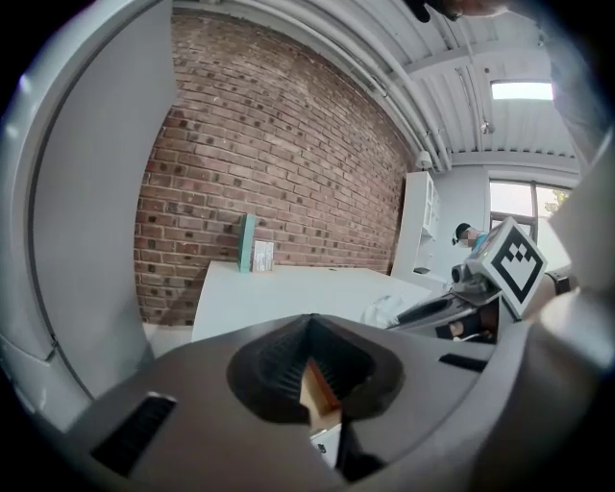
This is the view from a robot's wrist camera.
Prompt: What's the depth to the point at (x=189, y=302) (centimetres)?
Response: Approximately 58.1 cm

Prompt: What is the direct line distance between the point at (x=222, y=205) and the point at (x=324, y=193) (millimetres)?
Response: Approximately 609 mm

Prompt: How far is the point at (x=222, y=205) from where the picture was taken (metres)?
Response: Approximately 0.610 m

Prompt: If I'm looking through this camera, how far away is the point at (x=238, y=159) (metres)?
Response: Approximately 0.604 m

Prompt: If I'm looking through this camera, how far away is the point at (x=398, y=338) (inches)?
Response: Approximately 2.4 in

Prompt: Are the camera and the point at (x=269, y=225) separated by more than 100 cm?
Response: No

